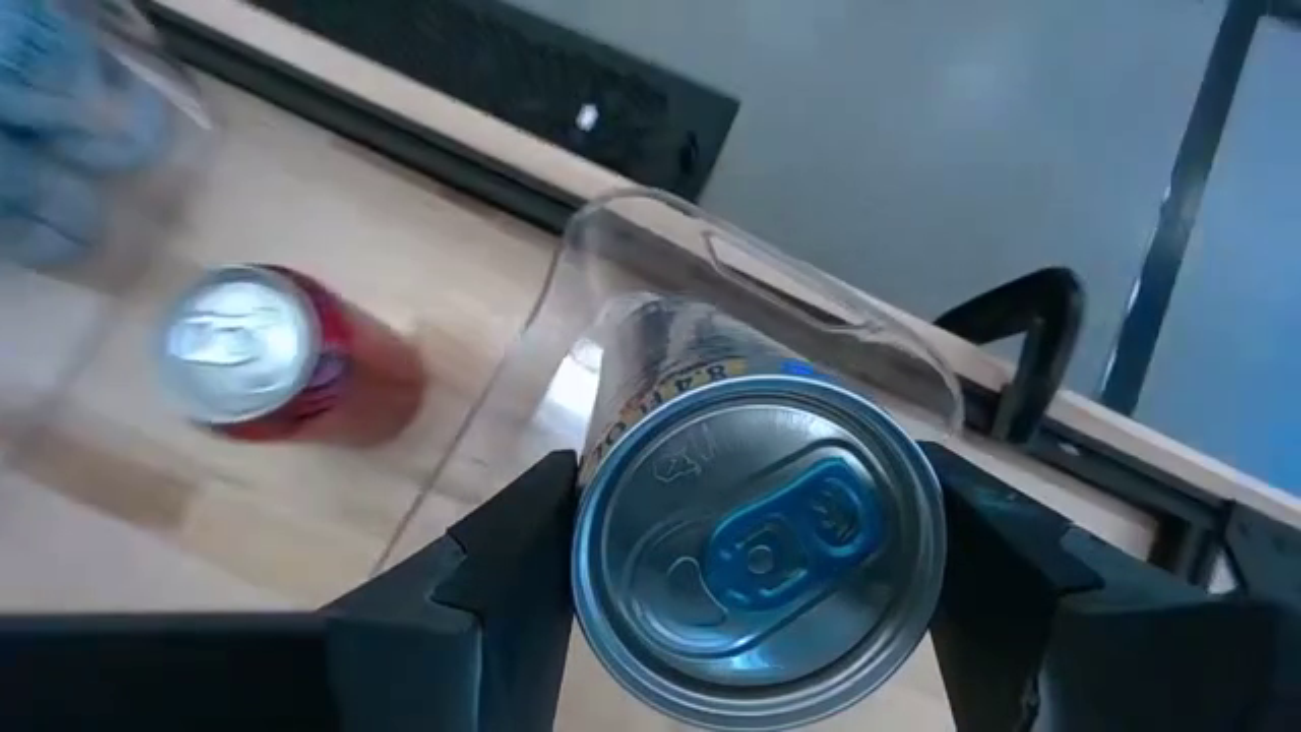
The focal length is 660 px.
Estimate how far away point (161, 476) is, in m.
0.33
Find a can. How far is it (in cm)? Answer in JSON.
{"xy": [287, 367], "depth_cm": 22.0}
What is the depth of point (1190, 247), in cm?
127.1
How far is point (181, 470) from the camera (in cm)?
32.7
